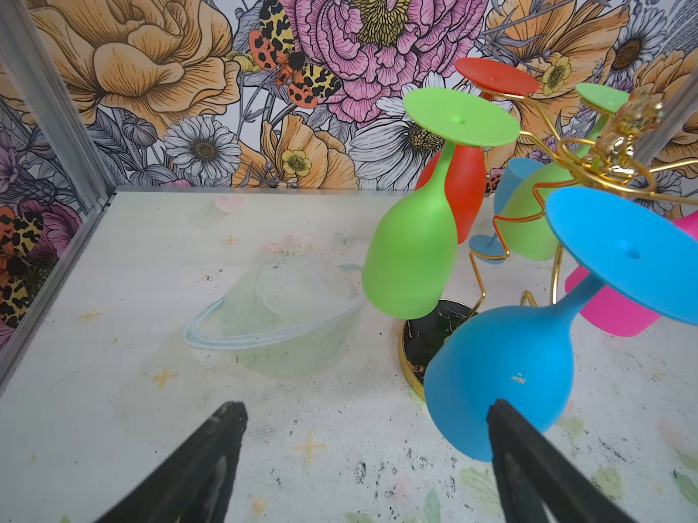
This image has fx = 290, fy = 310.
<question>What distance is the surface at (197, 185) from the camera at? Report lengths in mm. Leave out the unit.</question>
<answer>614</answer>
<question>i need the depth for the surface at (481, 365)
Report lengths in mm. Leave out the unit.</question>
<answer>176</answer>
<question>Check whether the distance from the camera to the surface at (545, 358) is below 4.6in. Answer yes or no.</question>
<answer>No</answer>
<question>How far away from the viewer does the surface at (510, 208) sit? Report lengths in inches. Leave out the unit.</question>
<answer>13.7</answer>
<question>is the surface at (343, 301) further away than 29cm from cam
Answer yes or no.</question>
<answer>Yes</answer>
